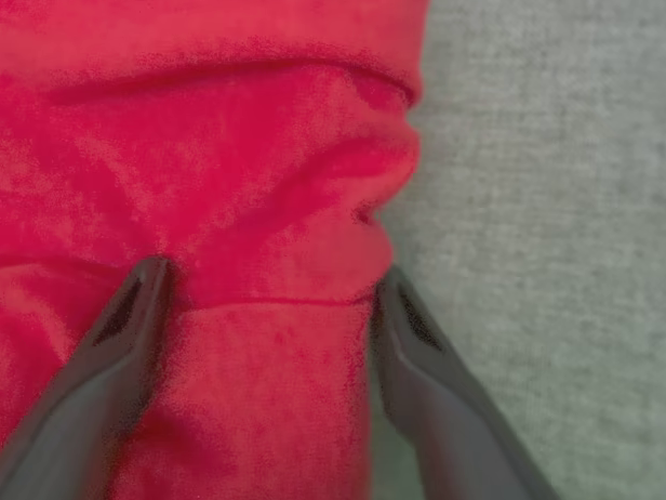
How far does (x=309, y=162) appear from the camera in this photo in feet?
0.311

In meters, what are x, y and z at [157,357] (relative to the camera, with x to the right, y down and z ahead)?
(-0.031, 0.019, 0.090)

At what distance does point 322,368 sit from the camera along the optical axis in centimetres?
9.0

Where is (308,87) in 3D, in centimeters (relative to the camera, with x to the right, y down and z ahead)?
(-0.5, -2.9, 9.5)

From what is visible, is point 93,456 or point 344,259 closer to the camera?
point 93,456

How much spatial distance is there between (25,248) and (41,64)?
0.038 meters

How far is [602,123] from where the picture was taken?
0.309 feet

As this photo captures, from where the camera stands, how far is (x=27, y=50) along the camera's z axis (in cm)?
10.3

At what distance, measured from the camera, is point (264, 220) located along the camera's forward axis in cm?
9.6

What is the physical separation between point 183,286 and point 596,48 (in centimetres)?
8.5

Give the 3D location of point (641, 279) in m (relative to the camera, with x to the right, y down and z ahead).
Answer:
(0.049, 0.005, 0.090)

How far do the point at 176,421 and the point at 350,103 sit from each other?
6.4cm

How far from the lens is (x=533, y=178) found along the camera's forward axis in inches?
3.69

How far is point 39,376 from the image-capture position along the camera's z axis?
96 mm

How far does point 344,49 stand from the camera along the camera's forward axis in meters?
0.094

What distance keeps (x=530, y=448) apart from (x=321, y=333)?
38mm

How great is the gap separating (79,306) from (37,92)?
0.046 meters

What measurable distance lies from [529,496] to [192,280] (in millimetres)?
63

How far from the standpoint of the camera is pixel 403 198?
97mm
